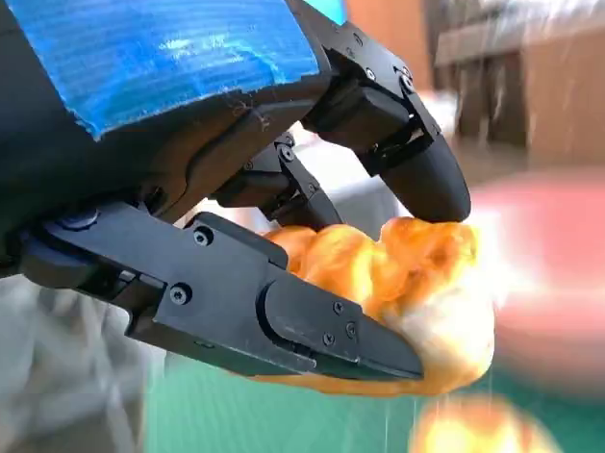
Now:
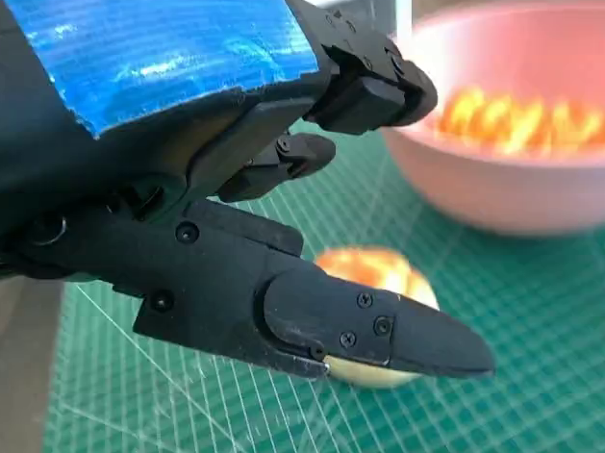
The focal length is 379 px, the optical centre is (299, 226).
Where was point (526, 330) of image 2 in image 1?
out of view
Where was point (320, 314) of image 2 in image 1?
moved
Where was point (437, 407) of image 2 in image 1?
out of view
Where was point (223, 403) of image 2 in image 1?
out of view
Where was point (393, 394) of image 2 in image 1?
out of view
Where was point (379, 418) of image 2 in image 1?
out of view
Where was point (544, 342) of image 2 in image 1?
out of view
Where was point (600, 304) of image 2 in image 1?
out of view
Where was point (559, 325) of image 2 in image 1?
out of view
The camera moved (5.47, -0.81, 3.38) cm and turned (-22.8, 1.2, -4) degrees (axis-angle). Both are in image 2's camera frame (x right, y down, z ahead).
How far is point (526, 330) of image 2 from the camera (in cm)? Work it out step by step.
In image 1: out of view, so can't triangulate
Depth by eye: about 20.9 cm
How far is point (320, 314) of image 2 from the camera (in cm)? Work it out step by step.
In image 1: it moved, so can't triangulate
Depth by eye: about 9.1 cm
